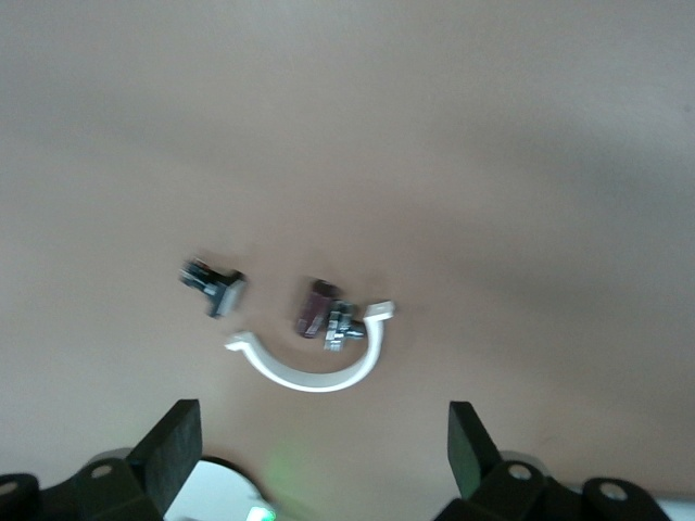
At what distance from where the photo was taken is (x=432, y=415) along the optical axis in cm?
51.9

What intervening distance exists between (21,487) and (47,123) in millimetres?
437

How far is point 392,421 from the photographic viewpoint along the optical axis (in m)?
0.534

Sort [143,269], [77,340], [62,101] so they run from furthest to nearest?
[77,340] > [143,269] > [62,101]

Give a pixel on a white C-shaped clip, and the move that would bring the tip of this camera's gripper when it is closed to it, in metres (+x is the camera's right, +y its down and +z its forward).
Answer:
(317, 383), offset (-0.030, 0.080, 0.339)

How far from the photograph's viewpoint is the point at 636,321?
423 millimetres

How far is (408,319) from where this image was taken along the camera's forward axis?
1.514 feet

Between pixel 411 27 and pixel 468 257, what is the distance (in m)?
0.213

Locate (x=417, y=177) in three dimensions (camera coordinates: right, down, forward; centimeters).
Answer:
(6.2, -8.1, 39.0)

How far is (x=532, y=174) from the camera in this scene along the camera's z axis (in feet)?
1.225

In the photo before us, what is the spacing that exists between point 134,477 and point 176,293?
0.411 metres

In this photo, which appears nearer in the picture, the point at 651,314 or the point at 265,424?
the point at 651,314

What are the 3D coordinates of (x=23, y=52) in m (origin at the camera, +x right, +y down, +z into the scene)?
(-0.305, -0.198, 0.390)

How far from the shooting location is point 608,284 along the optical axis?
40.9 centimetres

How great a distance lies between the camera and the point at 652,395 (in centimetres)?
46.0

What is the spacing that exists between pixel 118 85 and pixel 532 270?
0.434 m

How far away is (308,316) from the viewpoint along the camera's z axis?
17.66 inches

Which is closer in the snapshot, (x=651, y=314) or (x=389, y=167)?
(x=389, y=167)
